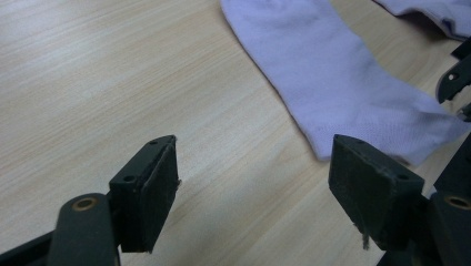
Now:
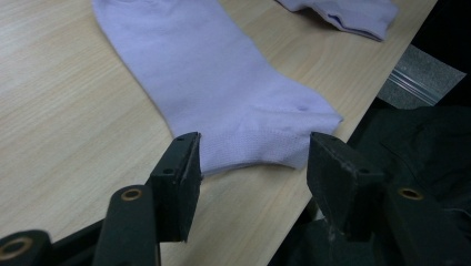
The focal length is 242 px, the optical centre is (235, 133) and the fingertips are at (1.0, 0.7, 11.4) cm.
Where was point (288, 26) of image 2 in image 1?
[392, 29]
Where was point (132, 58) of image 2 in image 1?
[253, 46]
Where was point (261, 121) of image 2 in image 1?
[378, 115]
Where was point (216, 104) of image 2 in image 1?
[331, 96]
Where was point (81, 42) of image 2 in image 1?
[207, 29]
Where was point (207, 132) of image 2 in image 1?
[328, 120]
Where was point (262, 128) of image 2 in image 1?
[381, 121]
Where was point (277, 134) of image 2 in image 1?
[396, 129]
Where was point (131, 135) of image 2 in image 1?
[256, 115]
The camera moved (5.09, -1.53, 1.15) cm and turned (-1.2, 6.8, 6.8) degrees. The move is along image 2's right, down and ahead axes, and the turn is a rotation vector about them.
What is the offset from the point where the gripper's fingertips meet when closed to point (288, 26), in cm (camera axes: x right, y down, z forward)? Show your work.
In image 1: (392, 29)
Lens distortion: small
Corrected for the turn = (392, 29) rotated by (1.2, -6.8, -6.8) degrees = (343, 14)
Disparity in x = 343 - 288 = 55 px
Pixels from centre = 343 - 235 = 108 px
Depth = (focal length × move right - pixels from centre × move ahead) / disparity = (242 × 5.09 - 108 × 1.15) / 55 = (1231.78 - 124.2) / 55 = 1107.58 / 55 = 20.1 cm
Right of the camera = (x - centre x) × depth / focal length = (288 - 235) × 20.1 / 242 = 4.4 cm
Down from the camera = (y - centre y) × depth / focal length = (26 - 133) × 20.1 / 242 = -8.9 cm
Offset = (right, down, depth) - fingertips = (4.4, -8.9, 20.1) - (1.0, 0.7, 11.4) = (3.4, -9.6, 8.7) cm
If I closed now, would that point be between the fingertips? no
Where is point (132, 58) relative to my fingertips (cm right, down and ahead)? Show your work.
In image 1: (253, 46)
Lens distortion: small
Corrected for the turn = (253, 46) rotated by (1.2, -6.8, -6.8) degrees = (214, 40)
Disparity in x = 214 - 132 = 82 px
Pixels from centre = 214 - 235 = -21 px
Depth = (focal length × move right - pixels from centre × move ahead) / disparity = (242 × 5.09 - (-21) × 1.15) / 82 = (1231.78 - (-24.15)) / 82 = 1255.93 / 82 = 15.3 cm
Right of the camera = (x - centre x) × depth / focal length = (132 - 235) × 15.3 / 242 = -6.5 cm
Down from the camera = (y - centre y) × depth / focal length = (58 - 133) × 15.3 / 242 = -4.7 cm
Offset = (right, down, depth) - fingertips = (-6.5, -4.7, 15.3) - (1.0, 0.7, 11.4) = (-7.5, -5.4, 3.9) cm
If I closed now, would that point be between the fingertips? no
